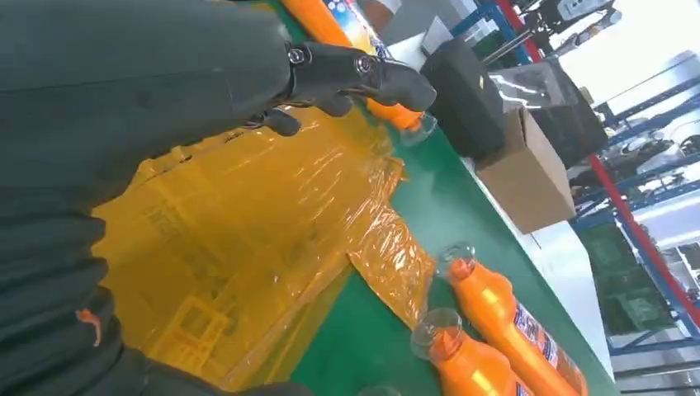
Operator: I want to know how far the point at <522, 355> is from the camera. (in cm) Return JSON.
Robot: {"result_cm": 45.4}
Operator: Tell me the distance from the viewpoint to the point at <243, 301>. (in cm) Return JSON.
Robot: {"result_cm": 26.4}
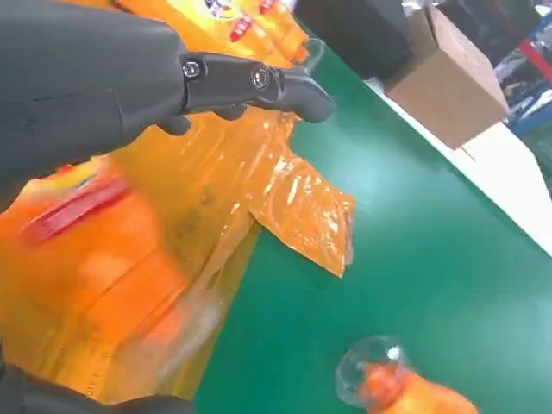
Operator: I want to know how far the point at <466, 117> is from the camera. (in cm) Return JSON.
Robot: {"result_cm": 74.9}
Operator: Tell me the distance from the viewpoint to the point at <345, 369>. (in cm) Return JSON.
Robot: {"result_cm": 32.0}
